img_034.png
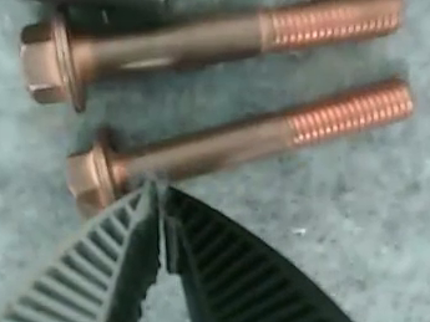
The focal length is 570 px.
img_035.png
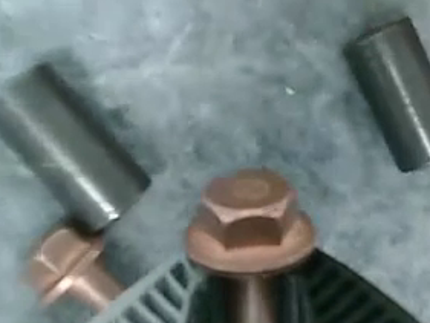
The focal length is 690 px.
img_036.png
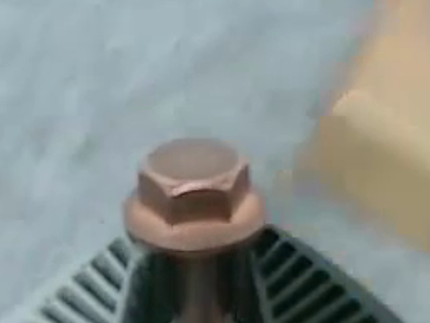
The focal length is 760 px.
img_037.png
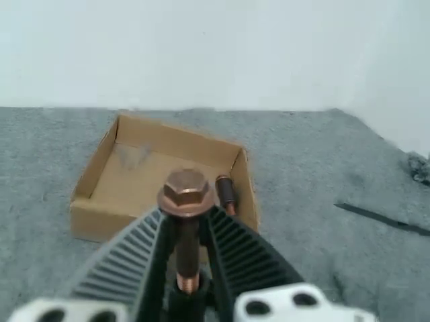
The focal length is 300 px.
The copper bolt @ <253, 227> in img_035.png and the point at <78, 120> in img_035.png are 5.1 centimetres apart.
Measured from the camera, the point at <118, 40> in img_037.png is 46.7 centimetres away.
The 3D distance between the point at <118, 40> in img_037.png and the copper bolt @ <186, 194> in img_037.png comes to 42.5 centimetres.
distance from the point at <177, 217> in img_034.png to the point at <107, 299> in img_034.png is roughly 2.8 centimetres
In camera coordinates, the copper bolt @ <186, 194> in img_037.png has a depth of 11.3 centimetres.
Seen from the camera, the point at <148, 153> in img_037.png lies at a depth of 46.4 centimetres.
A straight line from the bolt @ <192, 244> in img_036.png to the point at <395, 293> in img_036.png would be 14.1 centimetres long.
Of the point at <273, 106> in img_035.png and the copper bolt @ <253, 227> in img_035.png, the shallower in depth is the copper bolt @ <253, 227> in img_035.png.
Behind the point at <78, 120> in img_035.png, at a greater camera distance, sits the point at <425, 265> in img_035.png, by 2.3 centimetres.
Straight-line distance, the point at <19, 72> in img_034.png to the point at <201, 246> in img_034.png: 6.1 centimetres.
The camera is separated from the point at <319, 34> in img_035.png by 16.1 centimetres.
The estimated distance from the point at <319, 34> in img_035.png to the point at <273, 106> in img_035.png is 2.0 centimetres.
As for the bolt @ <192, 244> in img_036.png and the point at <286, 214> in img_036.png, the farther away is the point at <286, 214> in img_036.png.
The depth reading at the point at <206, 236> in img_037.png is 11.6 centimetres.
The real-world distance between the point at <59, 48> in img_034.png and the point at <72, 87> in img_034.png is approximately 0.9 centimetres.
